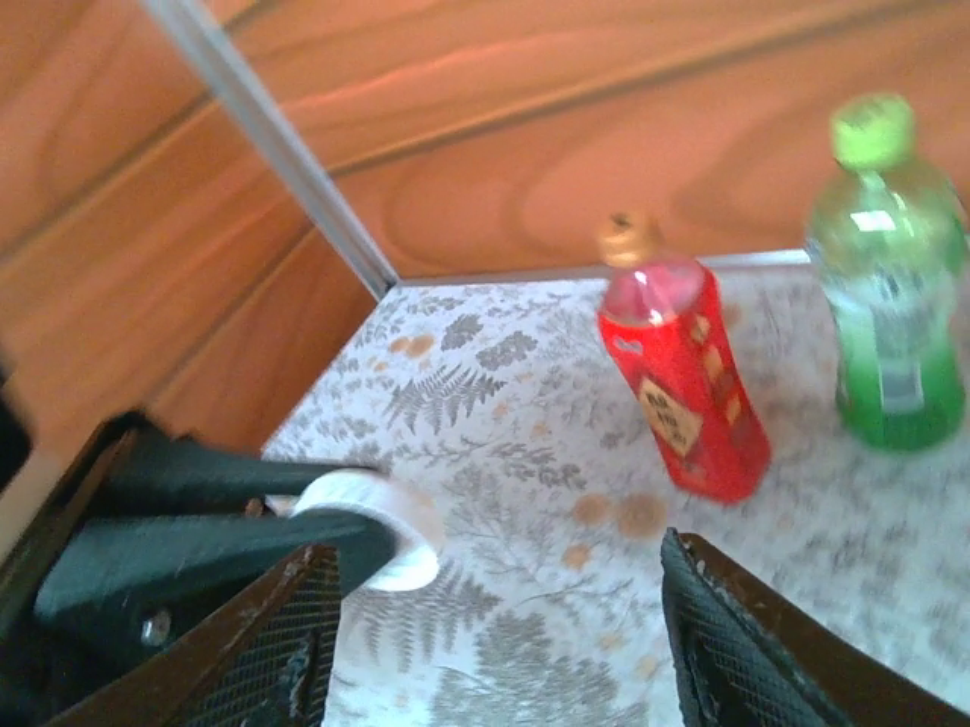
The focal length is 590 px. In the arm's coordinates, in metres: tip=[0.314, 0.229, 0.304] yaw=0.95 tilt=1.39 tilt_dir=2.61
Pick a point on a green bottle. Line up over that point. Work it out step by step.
Green bottle: pixel (887, 235)
Going straight down, the gripper lands: below the image
Gap right in the image ≈ 0.148 m
Gap up in the image ≈ 0.198 m
Image right, in the arm's axes = (cos(yaw), sin(yaw)) = (cos(0.95), sin(0.95)) = (0.582, 0.813)
Image up, in the arm's axes = (-sin(yaw), cos(yaw)) = (-0.813, 0.582)
Move = gap right × image right + gap up × image up = 0.148 × (0.582, 0.813) + 0.198 × (-0.813, 0.582) = (-0.075, 0.236) m
Goal = tip + move = (0.314, 0.229) + (-0.075, 0.236) = (0.239, 0.465) m
Distance to move = √((-0.075)² + 0.236²) = 0.248 m
Lined up before moving (within 0.02 m)? 0.248 ≥ 0.02, so no
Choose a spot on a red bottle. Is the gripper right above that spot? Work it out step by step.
Red bottle: pixel (661, 324)
Going straight down, the gripper lands: below the image
Gap right in the image ≈ 0.039 m
Gap up in the image ≈ 0.195 m
Image right, in the arm's axes = (cos(yaw), sin(yaw)) = (cos(0.95), sin(0.95)) = (0.582, 0.813)
Image up, in the arm's axes = (-sin(yaw), cos(yaw)) = (-0.813, 0.582)
Move = gap right × image right + gap up × image up = 0.039 × (0.582, 0.813) + 0.195 × (-0.813, 0.582) = (-0.136, 0.145) m
Goal = tip + move = (0.314, 0.229) + (-0.136, 0.145) = (0.178, 0.374) m
Distance to move = √((-0.136)² + 0.145²) = 0.199 m
Lined up (within 0.02 m)? 0.199 ≥ 0.02, so no
